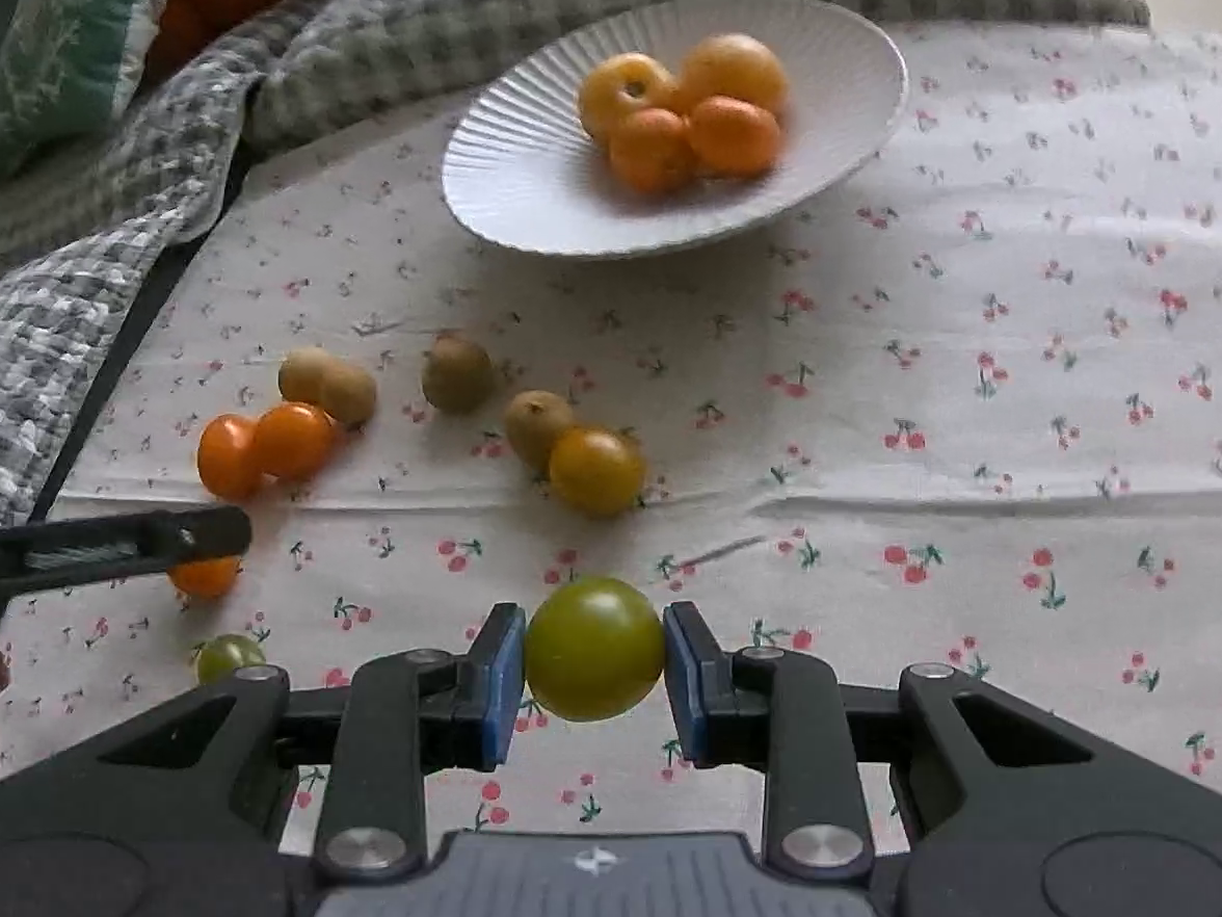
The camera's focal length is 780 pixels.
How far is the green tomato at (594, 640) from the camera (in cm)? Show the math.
Physical size ≈ 2.6 cm
Opposite edges: (594, 577), (594, 722)
Apparent size = 722 − 577 = 145 px
Depth = focal length × physical size ÷ apparent size = 780 × 2.6 ÷ 145 = 14.0 cm
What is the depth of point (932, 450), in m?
0.24
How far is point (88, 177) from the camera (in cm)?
53.1
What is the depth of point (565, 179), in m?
0.35
